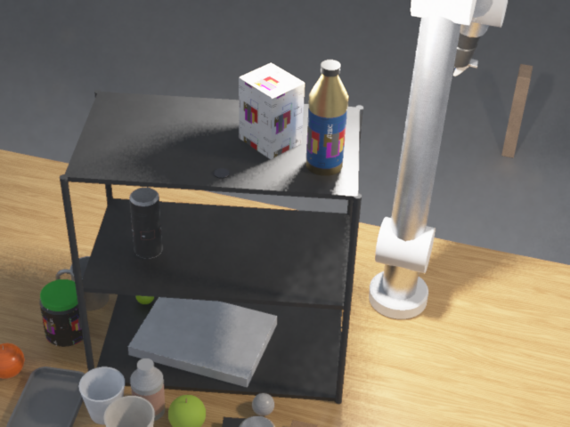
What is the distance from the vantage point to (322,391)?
1.93 meters

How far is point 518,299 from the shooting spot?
7.086 ft

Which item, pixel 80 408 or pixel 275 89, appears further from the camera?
pixel 80 408

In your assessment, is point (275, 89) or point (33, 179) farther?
point (33, 179)

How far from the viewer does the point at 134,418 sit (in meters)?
1.82

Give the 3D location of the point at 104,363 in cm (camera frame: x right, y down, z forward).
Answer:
(-35.9, 29.9, 197.1)

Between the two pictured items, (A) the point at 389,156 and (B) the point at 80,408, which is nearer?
(B) the point at 80,408

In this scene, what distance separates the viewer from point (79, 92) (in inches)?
154.74

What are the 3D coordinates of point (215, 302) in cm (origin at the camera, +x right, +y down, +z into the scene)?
(-14.5, 18.8, 207.5)

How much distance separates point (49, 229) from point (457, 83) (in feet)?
7.33

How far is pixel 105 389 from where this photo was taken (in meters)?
1.89

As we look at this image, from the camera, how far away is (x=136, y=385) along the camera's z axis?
71.66 inches

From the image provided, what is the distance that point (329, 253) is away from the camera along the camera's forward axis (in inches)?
73.48

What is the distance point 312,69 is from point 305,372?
2330 mm

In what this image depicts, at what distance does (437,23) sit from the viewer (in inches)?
69.61

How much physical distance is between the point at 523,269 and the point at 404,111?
1731 millimetres

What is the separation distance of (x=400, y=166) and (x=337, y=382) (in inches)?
17.28
